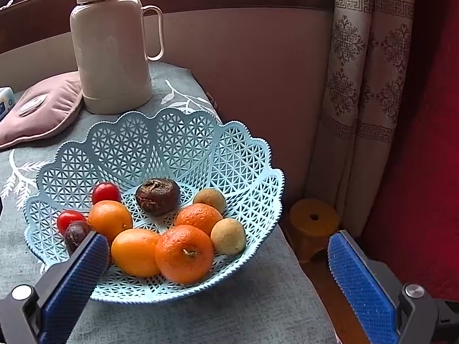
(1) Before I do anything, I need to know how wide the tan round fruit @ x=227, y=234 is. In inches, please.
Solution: 0.9 in.
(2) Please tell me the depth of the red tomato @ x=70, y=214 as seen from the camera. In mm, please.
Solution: 198 mm.
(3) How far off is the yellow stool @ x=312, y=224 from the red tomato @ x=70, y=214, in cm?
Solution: 90.2 cm.
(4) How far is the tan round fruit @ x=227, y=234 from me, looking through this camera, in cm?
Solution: 17.7 cm.
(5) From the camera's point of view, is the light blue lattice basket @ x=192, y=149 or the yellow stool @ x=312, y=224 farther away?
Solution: The yellow stool.
